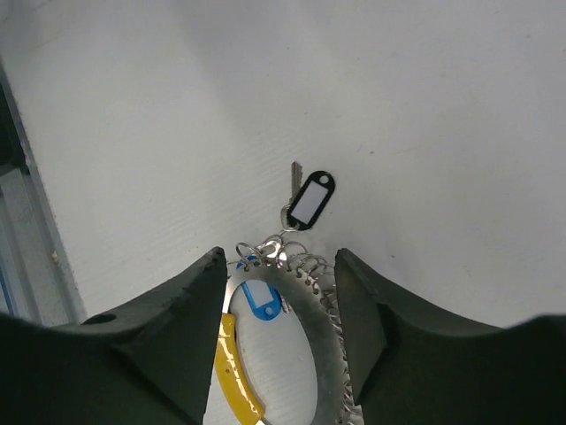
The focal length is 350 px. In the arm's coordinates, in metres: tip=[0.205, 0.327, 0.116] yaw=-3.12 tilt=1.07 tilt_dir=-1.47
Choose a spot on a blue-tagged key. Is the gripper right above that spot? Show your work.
Blue-tagged key: at (261, 300)
Where the gripper would land: (303, 264)
Gap right in the picture ≈ -0.031 m
Gap up in the picture ≈ -0.025 m
Picture right, in the arm's axes = (cos(yaw), sin(yaw)) = (cos(-3.12), sin(-3.12)) = (-1.000, -0.022)
Picture up, in the arm's axes = (-sin(yaw), cos(yaw)) = (0.022, -1.000)
Move = gap right × picture right + gap up × picture up = -0.031 × (-1.000, -0.022) + (-0.025) × (0.022, -1.000) = (0.030, 0.026) m
Goal = tip + move = (0.205, 0.327) + (0.030, 0.026) = (0.235, 0.353) m
Distance to move = √(0.030² + 0.026²) = 0.040 m
Lined up (within 0.02 m)? 0.040 ≥ 0.02, so no
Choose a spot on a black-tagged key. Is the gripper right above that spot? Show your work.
Black-tagged key: at (311, 199)
Where the gripper would land: (303, 264)
Gap right in the picture ≈ 0.007 m
Gap up in the picture ≈ 0.048 m
Picture right, in the arm's axes = (cos(yaw), sin(yaw)) = (cos(-3.12), sin(-3.12)) = (-1.000, -0.022)
Picture up, in the arm's axes = (-sin(yaw), cos(yaw)) = (0.022, -1.000)
Move = gap right × picture right + gap up × picture up = 0.007 × (-1.000, -0.022) + 0.048 × (0.022, -1.000) = (-0.006, -0.048) m
Goal = tip + move = (0.205, 0.327) + (-0.006, -0.048) = (0.199, 0.279) m
Distance to move = √((-0.006)² + (-0.048)²) = 0.048 m
Lined up (within 0.02 m)? 0.048 ≥ 0.02, so no
